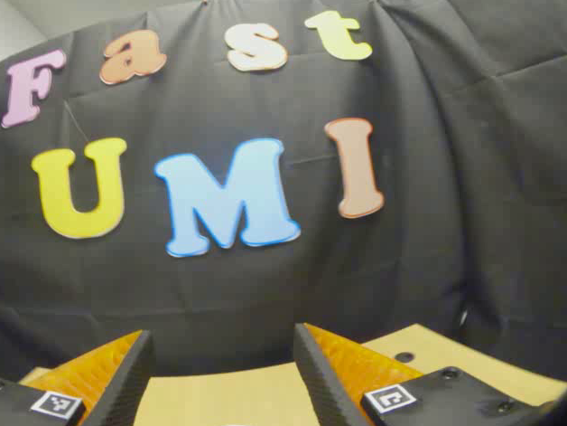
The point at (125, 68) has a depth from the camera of 85.0 cm.
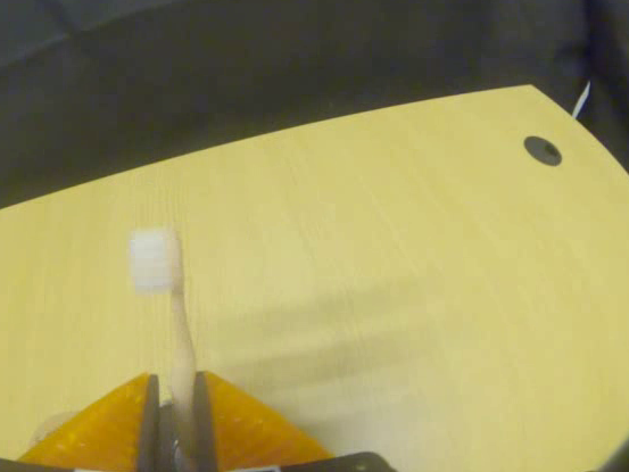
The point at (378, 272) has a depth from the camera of 30.4 cm.
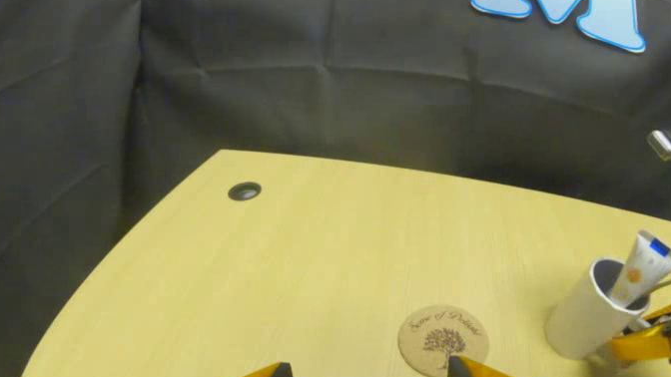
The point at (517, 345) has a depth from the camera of 26.5 cm.
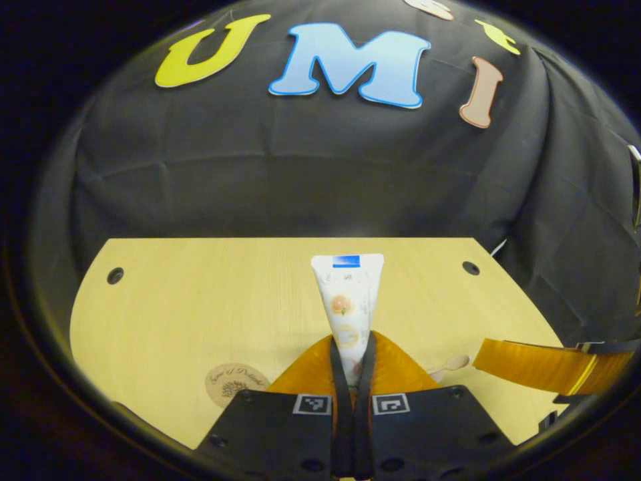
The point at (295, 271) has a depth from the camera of 44.4 cm.
